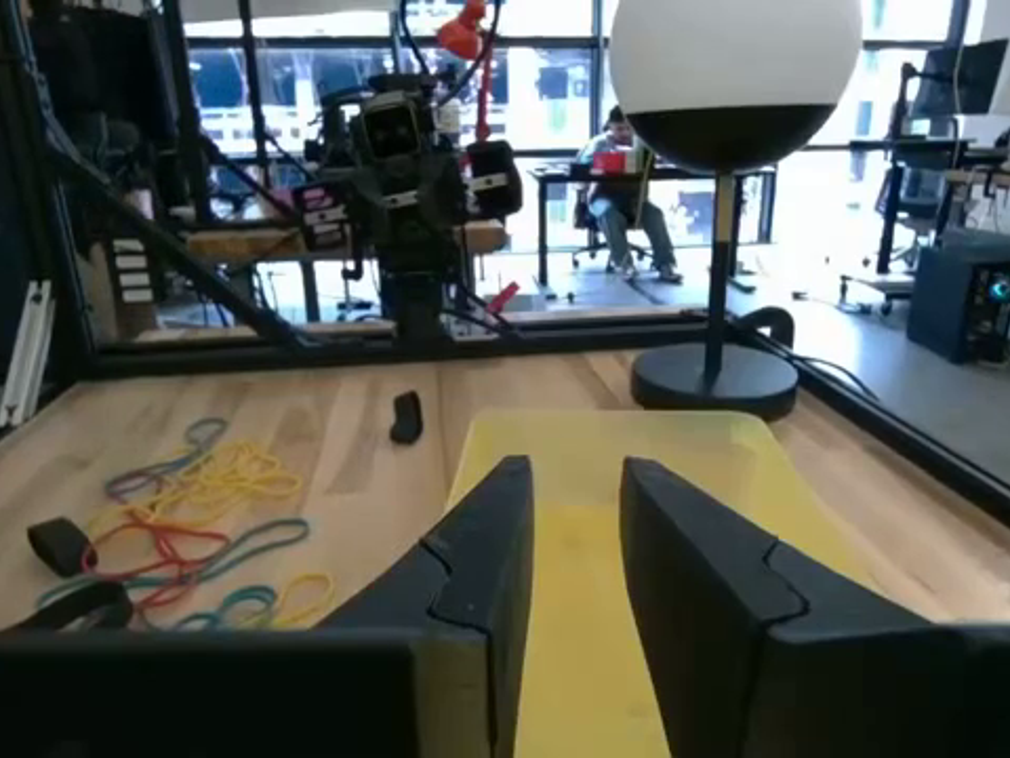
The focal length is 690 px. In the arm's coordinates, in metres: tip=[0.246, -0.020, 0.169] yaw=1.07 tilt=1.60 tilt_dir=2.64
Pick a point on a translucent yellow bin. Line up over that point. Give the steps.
Translucent yellow bin: pixel (590, 716)
Where the gripper would land: below the image
Gap right in the image ≈ 0.009 m
Gap up in the image ≈ 0.138 m
Image right, in the arm's axes = (cos(yaw), sin(yaw)) = (cos(1.07), sin(1.07)) = (0.480, 0.877)
Image up, in the arm's axes = (-sin(yaw), cos(yaw)) = (-0.877, 0.480)
Move = gap right × image right + gap up × image up = 0.009 × (0.480, 0.877) + 0.138 × (-0.877, 0.480) = (-0.117, 0.074) m
Goal = tip + move = (0.246, -0.020) + (-0.117, 0.074) = (0.129, 0.054) m
Distance to move = √((-0.117)² + 0.074²) = 0.138 m
Lined up already (within 0.02 m)? 0.138 ≥ 0.02, so no
